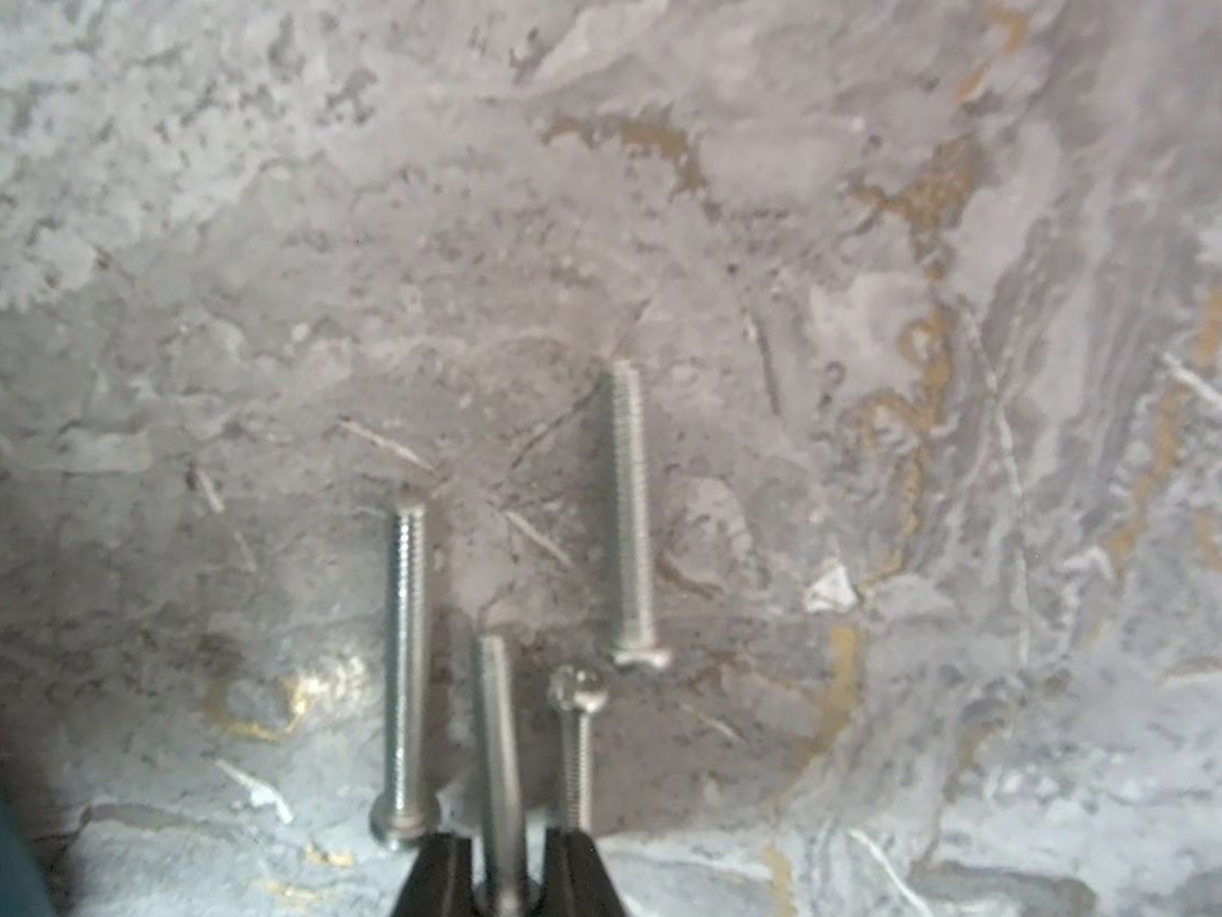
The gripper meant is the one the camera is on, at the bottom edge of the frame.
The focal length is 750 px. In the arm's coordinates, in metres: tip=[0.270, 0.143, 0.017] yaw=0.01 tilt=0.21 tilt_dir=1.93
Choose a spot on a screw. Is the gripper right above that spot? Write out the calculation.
Screw: at (404, 811)
Where the gripper would land: (520, 865)
Error right in the picture ≈ -0.016 m
Error up in the picture ≈ 0.005 m
Picture right, in the arm's axes = (cos(yaw), sin(yaw)) = (cos(0.01), sin(0.01)) = (1.000, 0.010)
Picture up, in the arm's axes = (-sin(yaw), cos(yaw)) = (-0.010, 1.000)
Move = error right × picture right + error up × picture up = -0.016 × (1.000, 0.010) + 0.005 × (-0.010, 1.000) = (-0.016, 0.005) m
New position = tip + move = (0.270, 0.143) + (-0.016, 0.005) = (0.254, 0.148) m
Length of the move = √((-0.016)² + 0.005²) = 0.017 m
Lined up (within 0.02 m)? 0.017 < 0.02, so yes
